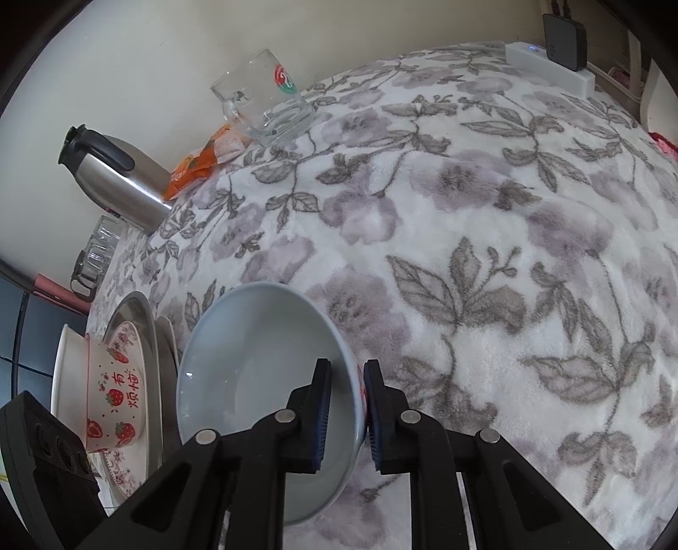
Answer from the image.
What's the distance to point (275, 416) from the camera position? I need it in centimetres.
=> Point (275, 416) is at a depth of 7.8 centimeters.
What's the distance to point (354, 347) from the camera position? I need it in centimetres.
=> Point (354, 347) is at a depth of 14.8 centimeters.
What's the distance to point (171, 427) from the camera position? I need it in centimetres.
=> Point (171, 427) is at a depth of 12.8 centimeters.
What's the distance to point (475, 240) from the camera position? I need it in centimetres.
=> Point (475, 240) is at a depth of 13.6 centimeters.
